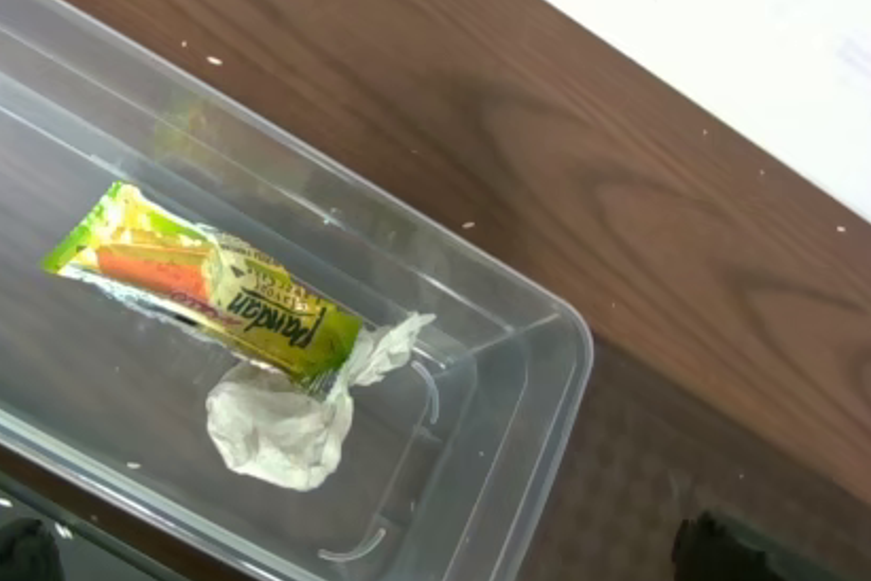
The separation between the fingertips and the white tissue located at <280, 431> measures 19.4 centimetres.
Straight-line range from the fingertips to the yellow-green snack wrapper located at <176, 268>: 22.7 centimetres.
